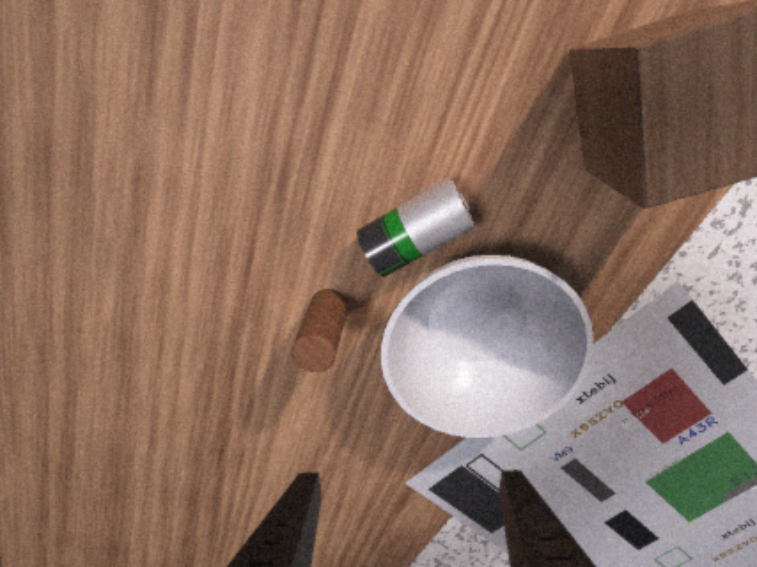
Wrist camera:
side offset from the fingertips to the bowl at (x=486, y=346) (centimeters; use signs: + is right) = +4.2
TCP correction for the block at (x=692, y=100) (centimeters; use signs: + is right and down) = +9.0, -6.5
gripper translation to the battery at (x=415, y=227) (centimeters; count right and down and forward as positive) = +0.2, -1.0, +13.5
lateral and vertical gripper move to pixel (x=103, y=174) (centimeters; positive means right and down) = -14.1, -2.9
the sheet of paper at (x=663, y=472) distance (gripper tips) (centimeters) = 28.9
